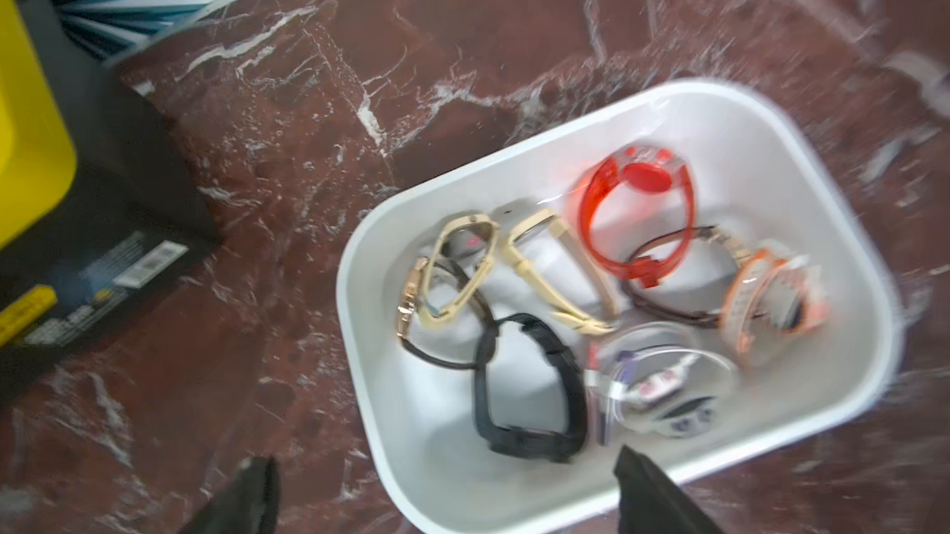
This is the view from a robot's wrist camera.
What forward advance puts the fingertips level with the cream-strapped watch seen at <571, 316>? Answer in a sentence.
=> Along the tool axis, the cream-strapped watch seen at <571, 316> sits beyond the tool tip by 134 mm.
State whether the cream-strapped watch seen at <571, 316> appears left or right of the gripper. Answer in a sentence.
=> Relative to my fingers, the cream-strapped watch seen at <571, 316> is on my right.
